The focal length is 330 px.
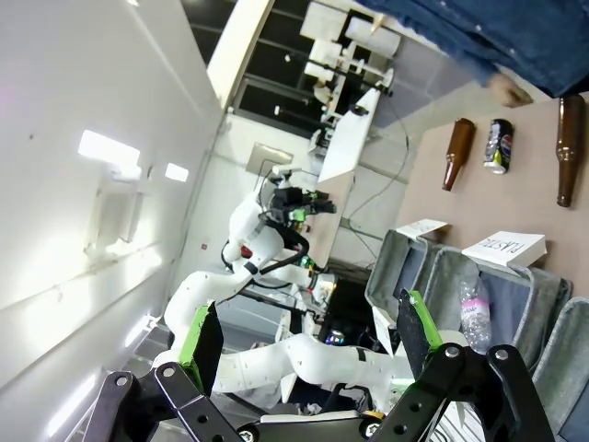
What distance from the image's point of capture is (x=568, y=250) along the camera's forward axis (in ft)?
1.312

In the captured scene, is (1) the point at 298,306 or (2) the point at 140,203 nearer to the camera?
(1) the point at 298,306

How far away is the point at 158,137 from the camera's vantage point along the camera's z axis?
10.614 ft

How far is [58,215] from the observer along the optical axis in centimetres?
184.3

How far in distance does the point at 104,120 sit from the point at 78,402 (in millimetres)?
2776

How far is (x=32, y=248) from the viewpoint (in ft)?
5.318

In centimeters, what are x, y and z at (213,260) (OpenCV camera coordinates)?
(-146.6, 59.0, 593.9)

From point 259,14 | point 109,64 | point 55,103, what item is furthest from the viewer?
point 259,14

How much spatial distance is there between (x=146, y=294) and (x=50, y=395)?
2460mm

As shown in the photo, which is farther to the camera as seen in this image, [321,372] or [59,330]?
[59,330]

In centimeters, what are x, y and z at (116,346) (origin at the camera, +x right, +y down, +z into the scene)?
(-221.0, 147.4, 357.2)

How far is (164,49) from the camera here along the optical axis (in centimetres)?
253.4

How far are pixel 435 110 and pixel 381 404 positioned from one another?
2.617 metres

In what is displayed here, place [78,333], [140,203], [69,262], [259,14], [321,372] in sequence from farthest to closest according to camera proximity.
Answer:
[259,14]
[140,203]
[78,333]
[69,262]
[321,372]

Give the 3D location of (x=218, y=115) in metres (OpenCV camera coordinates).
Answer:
(-1.299, -1.901, 5.399)

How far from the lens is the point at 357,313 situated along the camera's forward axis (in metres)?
2.098

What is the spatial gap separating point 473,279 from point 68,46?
2.079m

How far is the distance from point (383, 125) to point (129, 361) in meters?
4.412

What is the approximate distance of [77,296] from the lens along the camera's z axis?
2.325 metres

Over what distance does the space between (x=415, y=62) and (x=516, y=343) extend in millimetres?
3975

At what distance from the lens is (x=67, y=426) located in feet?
7.513

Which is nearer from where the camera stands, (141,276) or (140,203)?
(140,203)

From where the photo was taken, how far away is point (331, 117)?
5.133 meters
